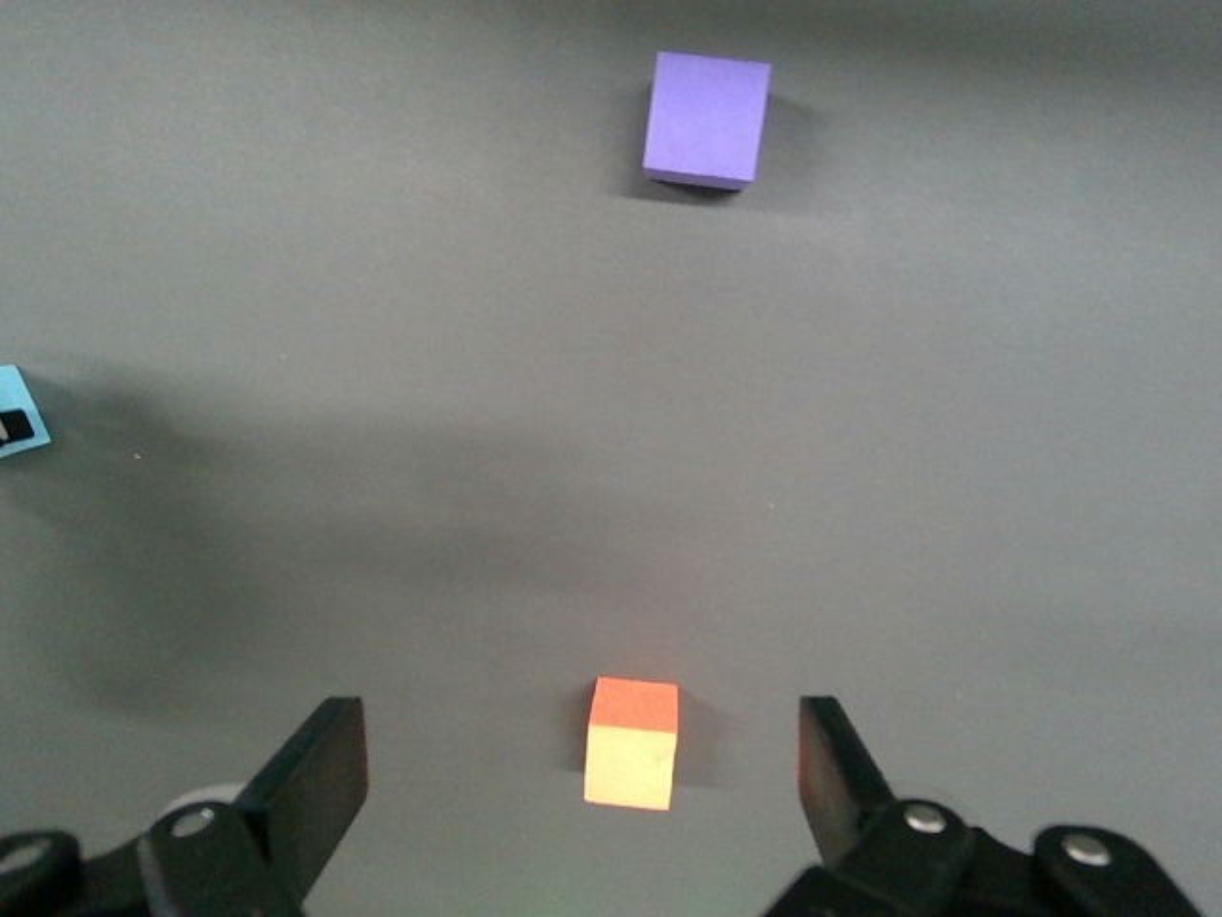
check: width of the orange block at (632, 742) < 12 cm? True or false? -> true
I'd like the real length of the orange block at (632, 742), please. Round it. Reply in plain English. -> I'd put the orange block at (632, 742) at 9 cm.
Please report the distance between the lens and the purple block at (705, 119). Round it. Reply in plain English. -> Looks like 40 cm.
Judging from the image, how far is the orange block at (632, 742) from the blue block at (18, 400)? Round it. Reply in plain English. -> About 50 cm, straight-line.
